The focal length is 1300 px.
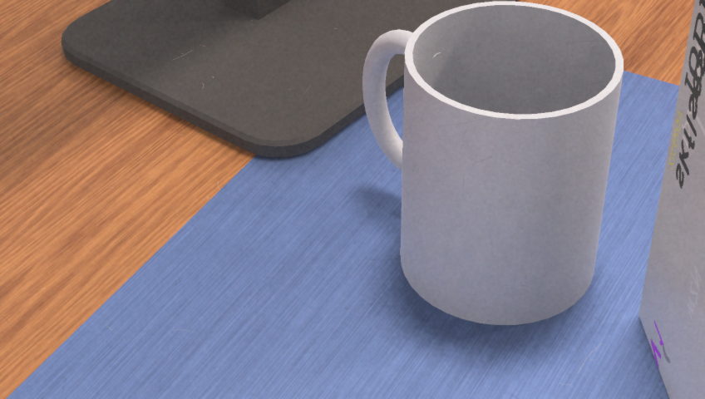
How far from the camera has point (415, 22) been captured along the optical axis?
0.690m

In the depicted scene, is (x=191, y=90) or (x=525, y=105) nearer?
(x=525, y=105)

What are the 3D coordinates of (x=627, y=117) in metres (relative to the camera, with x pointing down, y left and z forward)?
(-0.040, -0.135, 0.637)

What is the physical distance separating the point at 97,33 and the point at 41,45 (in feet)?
0.113

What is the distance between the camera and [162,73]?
2.141 feet

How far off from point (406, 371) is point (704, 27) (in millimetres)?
174

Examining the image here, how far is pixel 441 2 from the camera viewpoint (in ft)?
2.313

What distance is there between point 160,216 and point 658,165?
23.1 centimetres

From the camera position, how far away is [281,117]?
62.2cm

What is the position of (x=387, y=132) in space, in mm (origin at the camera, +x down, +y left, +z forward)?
(-29, -15, 568)

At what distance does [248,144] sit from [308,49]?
3.20 inches

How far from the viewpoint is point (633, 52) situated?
68.4 cm

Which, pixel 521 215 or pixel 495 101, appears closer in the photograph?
pixel 521 215

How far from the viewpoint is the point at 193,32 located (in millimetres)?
683

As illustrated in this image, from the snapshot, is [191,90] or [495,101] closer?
[495,101]

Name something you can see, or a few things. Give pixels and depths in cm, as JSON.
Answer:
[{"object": "mug", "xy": [500, 173], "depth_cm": 47.7}]

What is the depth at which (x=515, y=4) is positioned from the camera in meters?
0.523

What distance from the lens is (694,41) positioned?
1.443 ft
